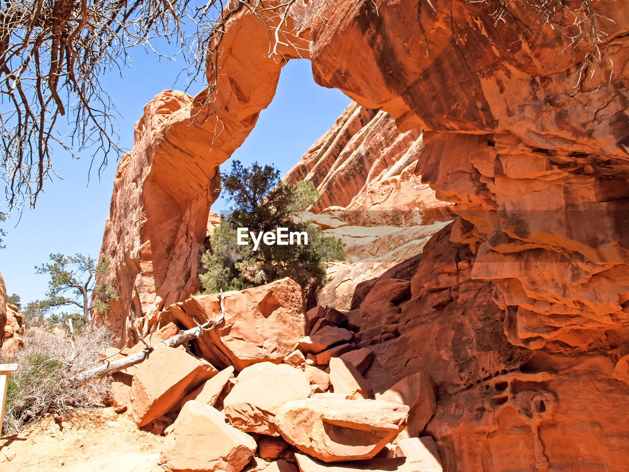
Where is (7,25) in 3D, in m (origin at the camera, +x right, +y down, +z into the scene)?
(-1.67, -1.15, 2.47)

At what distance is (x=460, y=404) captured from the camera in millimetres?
6477

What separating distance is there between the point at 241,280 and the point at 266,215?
1.90 meters

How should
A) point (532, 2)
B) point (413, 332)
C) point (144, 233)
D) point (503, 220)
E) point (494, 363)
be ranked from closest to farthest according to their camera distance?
point (532, 2), point (503, 220), point (494, 363), point (413, 332), point (144, 233)

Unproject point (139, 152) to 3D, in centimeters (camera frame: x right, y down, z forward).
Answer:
(-598, -286, 1548)

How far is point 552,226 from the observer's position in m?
4.82

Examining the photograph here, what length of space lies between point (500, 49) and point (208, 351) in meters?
7.26

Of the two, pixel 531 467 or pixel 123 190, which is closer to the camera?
pixel 531 467

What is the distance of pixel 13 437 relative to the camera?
264 inches

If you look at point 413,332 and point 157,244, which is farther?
point 157,244

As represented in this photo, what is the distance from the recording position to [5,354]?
8492 mm

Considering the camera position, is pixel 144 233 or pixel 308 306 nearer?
pixel 308 306

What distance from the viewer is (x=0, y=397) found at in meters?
5.53

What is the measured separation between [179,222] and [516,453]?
12.1 meters

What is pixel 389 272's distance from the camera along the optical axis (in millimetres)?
10586

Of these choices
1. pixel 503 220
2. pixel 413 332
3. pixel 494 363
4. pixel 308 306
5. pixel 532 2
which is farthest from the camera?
pixel 308 306

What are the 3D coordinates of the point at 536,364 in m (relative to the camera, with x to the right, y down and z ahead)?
(3.06, 1.77, 6.24)

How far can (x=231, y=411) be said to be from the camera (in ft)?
22.4

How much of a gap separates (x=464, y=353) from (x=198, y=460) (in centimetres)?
414

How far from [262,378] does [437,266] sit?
3.64 meters

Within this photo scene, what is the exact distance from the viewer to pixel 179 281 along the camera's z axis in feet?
45.2

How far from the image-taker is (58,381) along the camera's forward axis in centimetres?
760

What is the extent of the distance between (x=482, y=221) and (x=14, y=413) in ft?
25.5
